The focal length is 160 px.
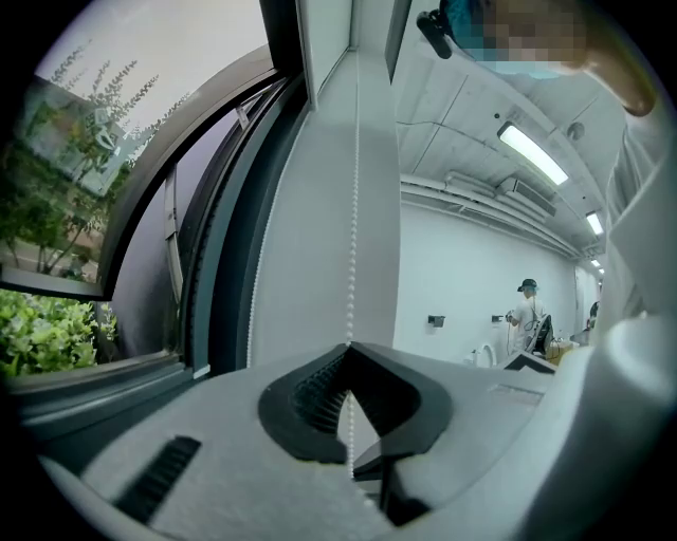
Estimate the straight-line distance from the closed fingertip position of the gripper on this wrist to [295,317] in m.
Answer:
0.147

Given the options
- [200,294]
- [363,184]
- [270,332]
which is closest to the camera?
[200,294]

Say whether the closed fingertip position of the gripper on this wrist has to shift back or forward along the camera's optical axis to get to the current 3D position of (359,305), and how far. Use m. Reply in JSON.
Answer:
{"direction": "forward", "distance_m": 0.127}

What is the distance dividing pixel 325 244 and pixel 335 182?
124 mm

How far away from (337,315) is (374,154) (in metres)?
0.320

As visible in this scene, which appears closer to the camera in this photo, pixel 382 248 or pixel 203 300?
pixel 203 300

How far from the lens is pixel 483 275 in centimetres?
177.9

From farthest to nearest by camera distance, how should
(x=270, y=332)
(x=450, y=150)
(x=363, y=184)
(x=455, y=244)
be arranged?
(x=455, y=244)
(x=450, y=150)
(x=363, y=184)
(x=270, y=332)

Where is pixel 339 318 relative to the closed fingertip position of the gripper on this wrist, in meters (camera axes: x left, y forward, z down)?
(0.011, 0.124, 0.021)

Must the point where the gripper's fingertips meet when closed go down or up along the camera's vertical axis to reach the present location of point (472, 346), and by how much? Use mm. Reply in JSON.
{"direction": "down", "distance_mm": 960}

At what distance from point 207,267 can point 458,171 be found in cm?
243.6

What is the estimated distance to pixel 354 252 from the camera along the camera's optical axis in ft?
0.821

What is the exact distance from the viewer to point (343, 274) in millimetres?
245

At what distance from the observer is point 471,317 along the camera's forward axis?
1.687 m

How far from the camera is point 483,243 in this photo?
1.855m

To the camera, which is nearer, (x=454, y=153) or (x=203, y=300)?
(x=203, y=300)

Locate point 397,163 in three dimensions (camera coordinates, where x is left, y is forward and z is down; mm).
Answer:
(-115, 282, -218)

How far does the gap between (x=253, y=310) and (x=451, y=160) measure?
2.256 metres

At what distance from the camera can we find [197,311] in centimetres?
15.6

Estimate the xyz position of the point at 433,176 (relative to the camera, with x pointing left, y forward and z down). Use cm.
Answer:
(-118.9, 172.9, -119.5)

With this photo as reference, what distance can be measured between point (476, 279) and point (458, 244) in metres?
0.537

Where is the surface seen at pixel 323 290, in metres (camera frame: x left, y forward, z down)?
(0.027, 0.241, 0.032)

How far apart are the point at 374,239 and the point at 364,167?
15.2cm

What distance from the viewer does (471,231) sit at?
1880mm

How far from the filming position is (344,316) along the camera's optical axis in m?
0.234

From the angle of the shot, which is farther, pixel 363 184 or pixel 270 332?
pixel 363 184

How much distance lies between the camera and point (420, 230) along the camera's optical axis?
186.3 cm
